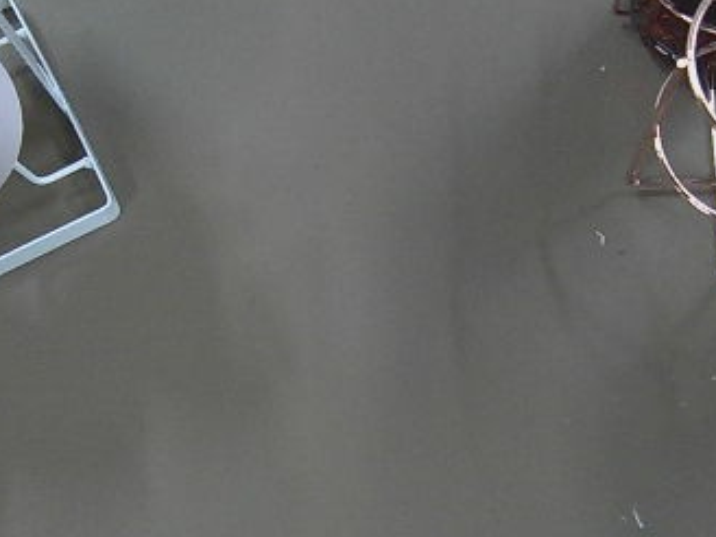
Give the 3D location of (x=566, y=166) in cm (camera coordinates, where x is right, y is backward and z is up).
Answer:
(9.8, -47.8, 4.8)

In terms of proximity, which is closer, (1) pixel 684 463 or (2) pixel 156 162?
(1) pixel 684 463

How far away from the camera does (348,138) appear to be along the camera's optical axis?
1.605 ft

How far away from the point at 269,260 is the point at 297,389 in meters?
0.062

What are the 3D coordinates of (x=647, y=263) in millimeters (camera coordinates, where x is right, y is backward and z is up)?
(132, -461, 3)

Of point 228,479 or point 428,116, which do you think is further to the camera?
point 428,116

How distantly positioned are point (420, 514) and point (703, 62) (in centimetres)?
24.4

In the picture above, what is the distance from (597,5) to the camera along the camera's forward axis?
19.77 inches

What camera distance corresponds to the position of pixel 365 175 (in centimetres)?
48.3

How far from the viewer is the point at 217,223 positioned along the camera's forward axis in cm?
48.0

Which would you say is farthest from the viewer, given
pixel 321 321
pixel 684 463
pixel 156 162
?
pixel 156 162

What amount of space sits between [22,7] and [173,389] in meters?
0.212

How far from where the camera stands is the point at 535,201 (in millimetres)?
473

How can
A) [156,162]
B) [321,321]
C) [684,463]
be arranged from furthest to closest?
[156,162]
[321,321]
[684,463]

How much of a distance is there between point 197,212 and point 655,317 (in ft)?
0.712

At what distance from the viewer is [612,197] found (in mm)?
472

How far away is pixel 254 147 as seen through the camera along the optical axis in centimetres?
49.1

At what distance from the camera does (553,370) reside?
1.471 ft

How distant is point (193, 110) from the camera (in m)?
0.499

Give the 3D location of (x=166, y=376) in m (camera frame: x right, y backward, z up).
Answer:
(-0.086, -0.459, -0.049)

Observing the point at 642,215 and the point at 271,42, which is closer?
the point at 642,215

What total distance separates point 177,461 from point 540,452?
0.523 ft

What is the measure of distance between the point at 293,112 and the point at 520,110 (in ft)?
0.357
